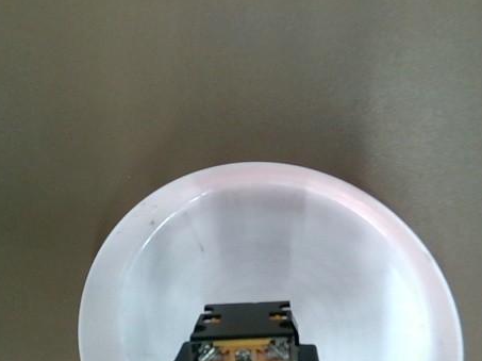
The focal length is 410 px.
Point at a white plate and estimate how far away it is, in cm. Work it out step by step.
Position in the image: (247, 232)
Edge pixels: (86, 284), (451, 296)
Span in the image = √((451 − 86)² + (296 − 284)²) = 365 px
Physical span ≈ 17.6 cm
Distance = focal length × physical span ÷ span in the image = 410 × 17.6 ÷ 365 = 19.8 cm
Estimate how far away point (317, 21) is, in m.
0.19
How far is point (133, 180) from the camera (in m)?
0.21
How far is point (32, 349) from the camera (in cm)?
23.4
